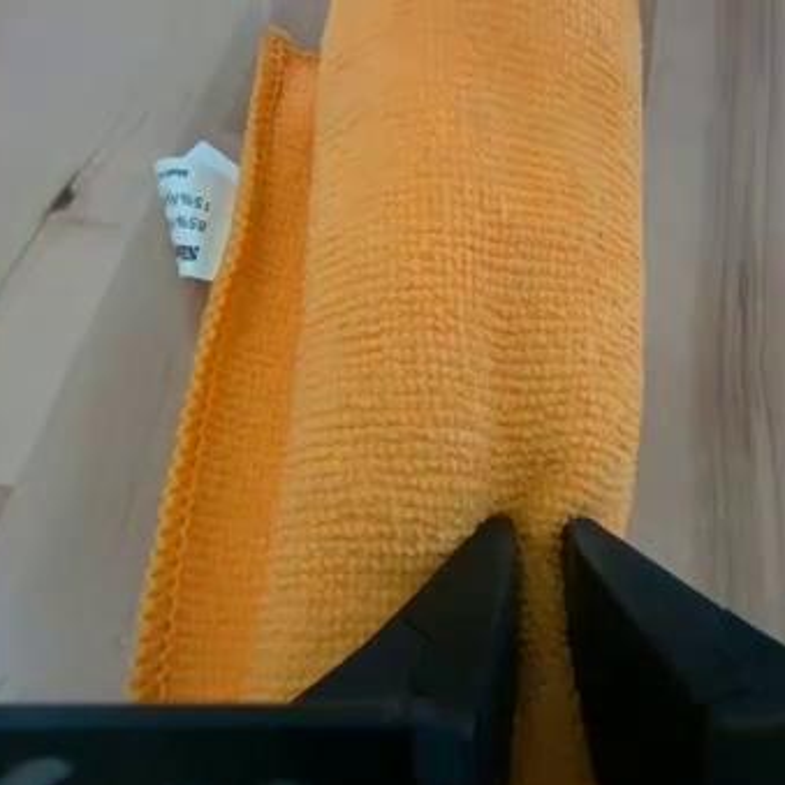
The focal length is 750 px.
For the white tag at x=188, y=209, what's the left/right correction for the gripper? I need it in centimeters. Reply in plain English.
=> The off-center distance of the white tag at x=188, y=209 from the gripper centerline is 5.1 cm left.
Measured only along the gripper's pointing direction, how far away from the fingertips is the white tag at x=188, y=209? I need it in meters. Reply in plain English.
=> The remaining forward travel before the fingers are even with the white tag at x=188, y=209 is 0.021 m.
